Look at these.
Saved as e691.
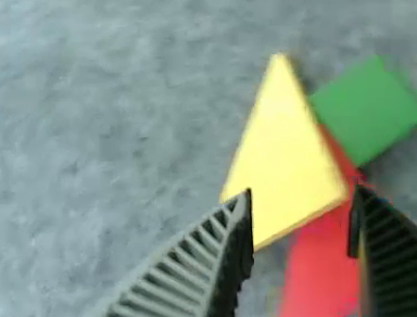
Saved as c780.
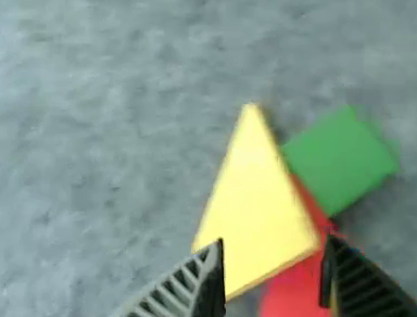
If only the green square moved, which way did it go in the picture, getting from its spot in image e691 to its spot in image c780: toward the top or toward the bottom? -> toward the bottom
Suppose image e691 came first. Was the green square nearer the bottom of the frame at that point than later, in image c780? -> no
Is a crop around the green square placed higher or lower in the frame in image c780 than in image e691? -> lower
